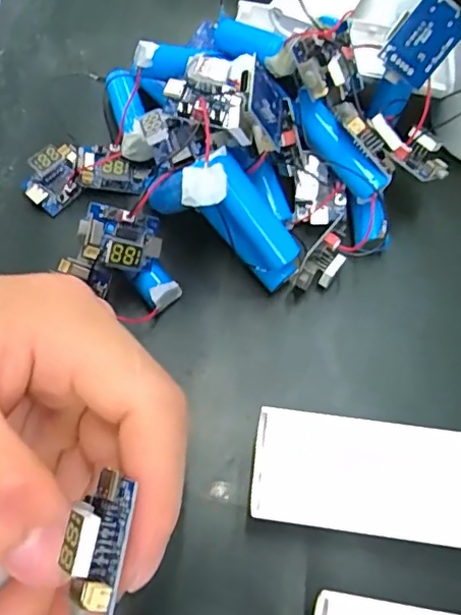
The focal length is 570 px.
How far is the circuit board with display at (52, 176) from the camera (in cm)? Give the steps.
Opposite edges: (52, 144), (52, 217)
Real size ~ 3.2 cm
Size in the image = 217 - 144 = 73 px
Depth = focal length * real size / size in the image = 570 * 3.2 / 73 = 25.0 cm
